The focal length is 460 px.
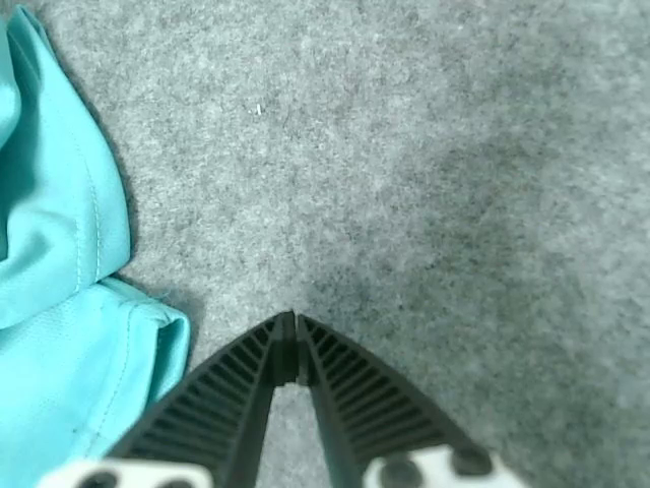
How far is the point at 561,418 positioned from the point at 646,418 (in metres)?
0.02

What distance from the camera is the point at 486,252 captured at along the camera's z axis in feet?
0.46

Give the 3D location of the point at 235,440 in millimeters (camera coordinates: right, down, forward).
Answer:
(-16, 34, 81)

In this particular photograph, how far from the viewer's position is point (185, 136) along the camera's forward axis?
6.41 inches

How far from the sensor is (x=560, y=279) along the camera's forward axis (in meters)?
0.14

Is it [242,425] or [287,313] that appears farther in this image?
[287,313]

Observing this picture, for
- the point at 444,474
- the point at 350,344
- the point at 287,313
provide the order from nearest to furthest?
1. the point at 444,474
2. the point at 350,344
3. the point at 287,313

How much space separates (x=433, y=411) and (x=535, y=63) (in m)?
0.12

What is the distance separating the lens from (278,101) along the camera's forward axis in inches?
6.28

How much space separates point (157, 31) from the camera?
17.1 cm

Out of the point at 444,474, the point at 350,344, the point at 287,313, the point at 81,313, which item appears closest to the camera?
the point at 444,474

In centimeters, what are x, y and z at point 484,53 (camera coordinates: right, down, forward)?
(5.3, -6.3, 15.1)

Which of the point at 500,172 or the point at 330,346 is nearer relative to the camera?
the point at 330,346

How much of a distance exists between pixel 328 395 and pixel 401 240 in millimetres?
67

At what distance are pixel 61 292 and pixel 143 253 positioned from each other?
0.03 m

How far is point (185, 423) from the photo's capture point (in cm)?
8.5

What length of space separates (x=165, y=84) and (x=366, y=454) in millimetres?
145

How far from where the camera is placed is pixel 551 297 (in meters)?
0.14

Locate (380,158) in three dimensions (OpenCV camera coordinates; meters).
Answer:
(0.018, -0.029, 0.151)

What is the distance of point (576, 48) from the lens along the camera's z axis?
14.7 cm

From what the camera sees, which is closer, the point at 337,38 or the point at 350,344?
the point at 350,344

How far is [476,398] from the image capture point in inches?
5.32

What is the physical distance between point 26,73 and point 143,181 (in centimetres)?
5.8
